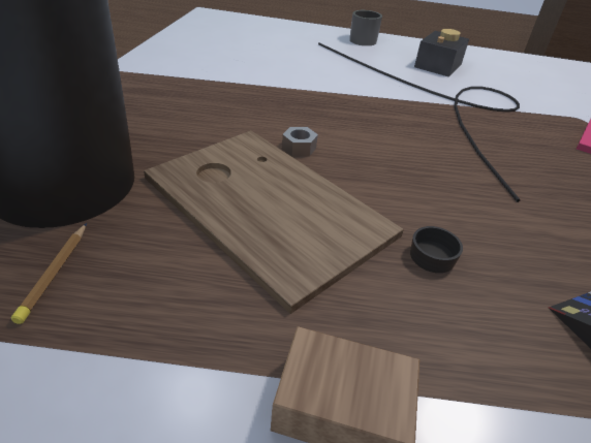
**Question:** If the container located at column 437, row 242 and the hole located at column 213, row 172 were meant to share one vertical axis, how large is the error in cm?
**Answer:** 20.8 centimetres.

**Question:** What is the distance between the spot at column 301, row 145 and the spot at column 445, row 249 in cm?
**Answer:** 17.7 centimetres.

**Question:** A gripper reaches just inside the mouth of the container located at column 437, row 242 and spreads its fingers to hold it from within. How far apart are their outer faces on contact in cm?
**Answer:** 3.5 centimetres.

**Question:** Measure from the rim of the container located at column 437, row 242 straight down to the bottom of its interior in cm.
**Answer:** 1.3 centimetres.

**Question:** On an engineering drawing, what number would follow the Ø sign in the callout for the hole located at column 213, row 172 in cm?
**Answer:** 3.2 centimetres.

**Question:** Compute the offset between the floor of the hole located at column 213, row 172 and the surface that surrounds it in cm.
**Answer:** 0.6 centimetres.

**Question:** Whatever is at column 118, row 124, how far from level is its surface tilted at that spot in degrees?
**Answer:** 89°.

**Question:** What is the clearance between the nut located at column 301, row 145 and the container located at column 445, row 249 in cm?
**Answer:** 15.0 centimetres.

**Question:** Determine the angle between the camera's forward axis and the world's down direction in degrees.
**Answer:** 49°.

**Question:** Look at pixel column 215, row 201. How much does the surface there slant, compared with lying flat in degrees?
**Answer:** 0°.

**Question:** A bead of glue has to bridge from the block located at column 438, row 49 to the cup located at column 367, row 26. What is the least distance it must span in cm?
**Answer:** 8.6 centimetres.

